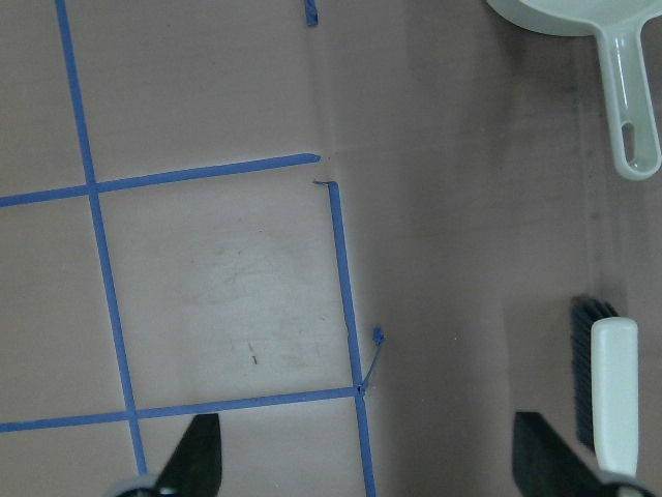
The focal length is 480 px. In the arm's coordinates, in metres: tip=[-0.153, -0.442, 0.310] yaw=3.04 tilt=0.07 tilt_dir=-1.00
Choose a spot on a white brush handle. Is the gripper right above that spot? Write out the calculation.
White brush handle: at (614, 354)
Going straight down, the gripper lands at: (362, 288)
Error right in the image ~ 0.219 m
Error up in the image ~ -0.054 m
Image right, in the arm's axes = (cos(yaw), sin(yaw)) = (cos(3.04), sin(3.04)) = (-0.995, 0.101)
Image up, in the arm's axes = (-sin(yaw), cos(yaw)) = (-0.101, -0.995)
Move = error right * image right + error up * image up = 0.219 * (-0.995, 0.101) + (-0.054) * (-0.101, -0.995) = (-0.212, 0.076) m
Goal = tip + move = (-0.153, -0.442) + (-0.212, 0.076) = (-0.365, -0.366) m
Distance to move = sqrt((-0.212)**2 + 0.076**2) = 0.225 m
Lined up (within 0.02 m)? 0.225 >= 0.02, so no
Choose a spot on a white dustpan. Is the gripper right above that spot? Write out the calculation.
White dustpan: at (536, 16)
Going straight down, the gripper lands at: (362, 288)
Error right in the image ~ 0.158 m
Error up in the image ~ 0.245 m
Image right, in the arm's axes = (cos(yaw), sin(yaw)) = (cos(3.04), sin(3.04)) = (-0.995, 0.101)
Image up, in the arm's axes = (-sin(yaw), cos(yaw)) = (-0.101, -0.995)
Move = error right * image right + error up * image up = 0.158 * (-0.995, 0.101) + 0.245 * (-0.101, -0.995) = (-0.182, -0.228) m
Goal = tip + move = (-0.153, -0.442) + (-0.182, -0.228) = (-0.335, -0.670) m
Distance to move = sqrt((-0.182)**2 + (-0.228)**2) = 0.292 m
Lined up (within 0.02 m)? 0.292 >= 0.02, so no
